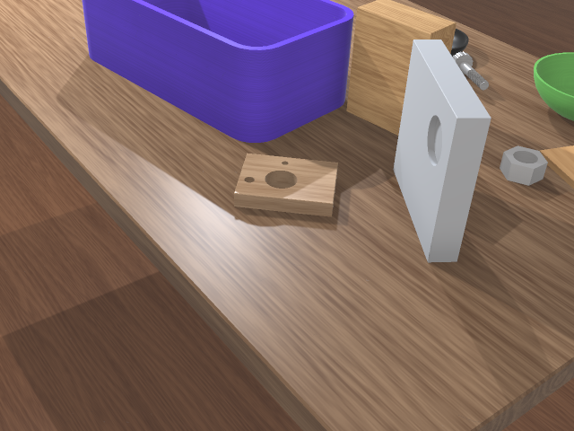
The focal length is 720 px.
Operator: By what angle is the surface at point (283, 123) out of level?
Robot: 90 deg
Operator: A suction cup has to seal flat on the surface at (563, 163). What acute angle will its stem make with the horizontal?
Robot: 89 deg
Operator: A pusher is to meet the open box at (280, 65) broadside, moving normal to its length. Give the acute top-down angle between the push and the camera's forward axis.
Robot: 44 deg
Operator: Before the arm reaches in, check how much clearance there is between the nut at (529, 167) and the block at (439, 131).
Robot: 87 millimetres
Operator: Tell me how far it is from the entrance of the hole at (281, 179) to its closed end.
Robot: 14 millimetres
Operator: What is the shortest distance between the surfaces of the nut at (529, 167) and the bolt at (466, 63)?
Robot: 150 millimetres
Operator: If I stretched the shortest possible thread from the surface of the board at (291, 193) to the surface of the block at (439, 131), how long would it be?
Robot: 60 millimetres
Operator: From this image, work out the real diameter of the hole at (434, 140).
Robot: 42 millimetres
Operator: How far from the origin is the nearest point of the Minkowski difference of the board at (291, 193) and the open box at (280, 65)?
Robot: 46 millimetres
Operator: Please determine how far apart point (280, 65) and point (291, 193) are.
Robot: 145 millimetres
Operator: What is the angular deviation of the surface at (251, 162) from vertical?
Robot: 90 deg
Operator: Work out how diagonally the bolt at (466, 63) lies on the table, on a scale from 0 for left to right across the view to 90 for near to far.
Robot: 75 deg
